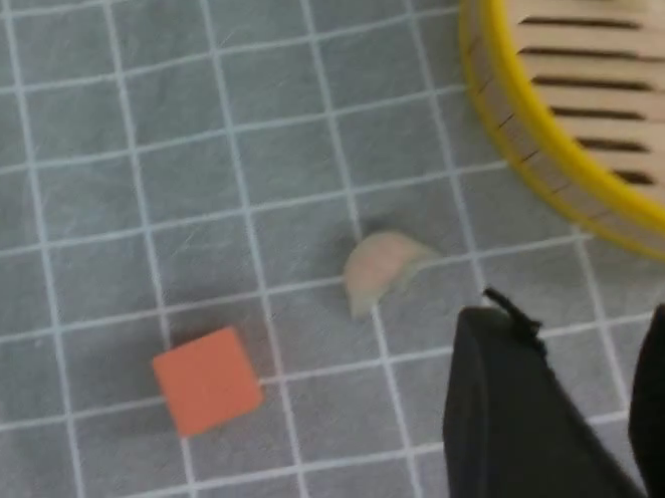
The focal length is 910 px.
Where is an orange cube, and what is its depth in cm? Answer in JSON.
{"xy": [211, 389], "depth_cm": 37.4}
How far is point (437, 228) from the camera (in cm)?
41.3
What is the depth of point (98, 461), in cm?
40.4
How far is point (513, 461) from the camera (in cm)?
8.6
